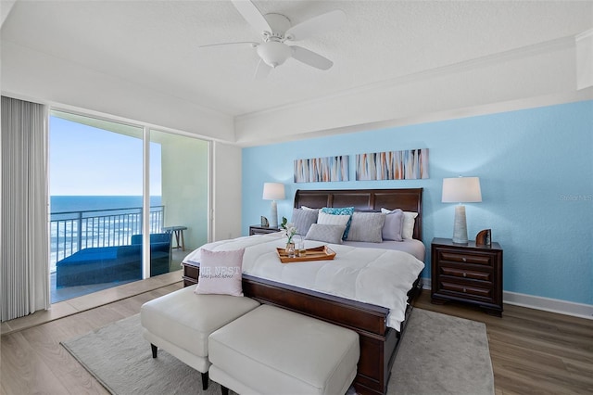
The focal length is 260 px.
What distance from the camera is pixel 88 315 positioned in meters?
2.87

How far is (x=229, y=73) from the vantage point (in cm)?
327

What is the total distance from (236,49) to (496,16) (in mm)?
2330

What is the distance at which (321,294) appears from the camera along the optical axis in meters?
2.01

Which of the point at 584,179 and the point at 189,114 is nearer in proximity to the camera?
the point at 584,179

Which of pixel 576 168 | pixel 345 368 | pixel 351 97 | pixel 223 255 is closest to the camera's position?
pixel 345 368

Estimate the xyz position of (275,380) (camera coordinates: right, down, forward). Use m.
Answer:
(-0.11, 0.97, 1.40)

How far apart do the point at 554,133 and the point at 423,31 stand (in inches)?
77.8

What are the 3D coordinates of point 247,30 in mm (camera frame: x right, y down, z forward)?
(-447, -1538, 2420)

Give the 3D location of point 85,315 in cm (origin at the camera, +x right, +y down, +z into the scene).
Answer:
(-230, 129, 287)

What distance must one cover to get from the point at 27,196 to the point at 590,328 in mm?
5926

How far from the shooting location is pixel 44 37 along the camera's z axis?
2521 mm

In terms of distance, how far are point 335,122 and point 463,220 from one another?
2179mm

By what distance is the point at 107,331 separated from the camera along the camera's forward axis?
2541 mm

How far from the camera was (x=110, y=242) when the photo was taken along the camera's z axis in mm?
3760

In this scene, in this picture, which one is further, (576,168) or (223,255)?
(576,168)

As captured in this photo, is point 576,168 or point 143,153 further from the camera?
point 143,153

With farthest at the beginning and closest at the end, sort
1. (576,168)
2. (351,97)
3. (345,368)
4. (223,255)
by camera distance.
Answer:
(351,97), (576,168), (223,255), (345,368)

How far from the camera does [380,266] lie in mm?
2102

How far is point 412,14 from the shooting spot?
2152mm

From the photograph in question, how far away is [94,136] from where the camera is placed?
355 centimetres

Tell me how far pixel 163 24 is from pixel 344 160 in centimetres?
298

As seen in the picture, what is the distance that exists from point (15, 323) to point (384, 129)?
4970 mm
